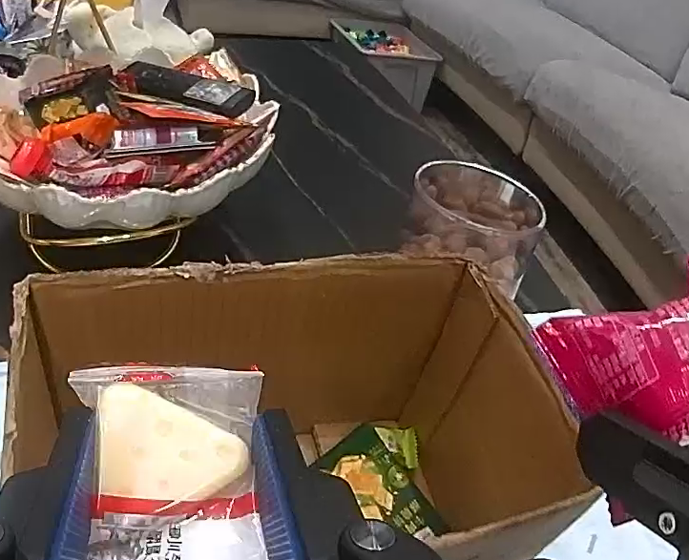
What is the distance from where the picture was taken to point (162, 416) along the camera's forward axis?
113mm

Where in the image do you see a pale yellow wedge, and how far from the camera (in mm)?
(169,459), 108 mm

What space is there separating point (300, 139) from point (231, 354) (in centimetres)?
45.6

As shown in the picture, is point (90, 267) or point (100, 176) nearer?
point (100, 176)

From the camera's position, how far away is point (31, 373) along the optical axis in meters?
0.226

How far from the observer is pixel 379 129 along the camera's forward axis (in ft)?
2.554

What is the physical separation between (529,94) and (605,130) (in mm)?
269

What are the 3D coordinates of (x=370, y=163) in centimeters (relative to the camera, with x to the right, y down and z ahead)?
(3.5, -13.7, 69.6)

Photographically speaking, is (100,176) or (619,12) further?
(619,12)

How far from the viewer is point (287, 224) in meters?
0.571

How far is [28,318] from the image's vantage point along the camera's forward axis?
0.229 metres

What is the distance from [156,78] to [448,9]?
4.312ft

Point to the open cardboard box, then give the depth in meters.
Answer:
(260, 311), 0.291 meters

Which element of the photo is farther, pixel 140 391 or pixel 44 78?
pixel 44 78

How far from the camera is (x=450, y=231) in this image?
372 mm

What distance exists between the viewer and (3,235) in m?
0.476

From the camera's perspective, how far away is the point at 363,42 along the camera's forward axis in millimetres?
1729

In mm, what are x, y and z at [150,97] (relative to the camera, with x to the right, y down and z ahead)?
(-158, -156, 459)

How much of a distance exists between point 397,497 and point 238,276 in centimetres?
16.5
